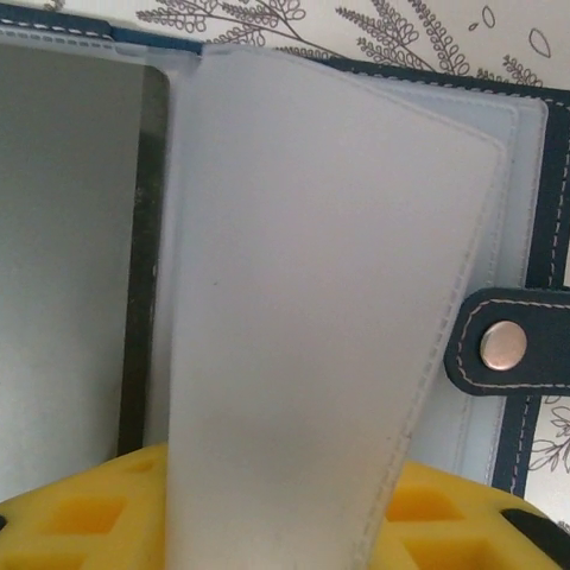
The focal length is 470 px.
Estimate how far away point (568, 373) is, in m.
0.091
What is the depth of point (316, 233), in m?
0.062
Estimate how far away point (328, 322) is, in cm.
6.1
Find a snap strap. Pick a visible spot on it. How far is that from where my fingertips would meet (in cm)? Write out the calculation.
Where the fingertips would meet: pixel (250, 461), depth ≈ 9.3 cm
Snap strap: pixel (531, 344), depth ≈ 8.9 cm
Ahead = object depth - fingertip depth = 8.9 - 9.3 = -0.4 cm
Right of the fingertips ≈ 5.4 cm
Down from the fingertips ≈ -2.4 cm
Straight-line distance = sqrt(ahead^2 + right^2 + down^2) = sqrt((-0.4)^2 + 5.4^2 + (-2.4)^2) = 5.9 cm
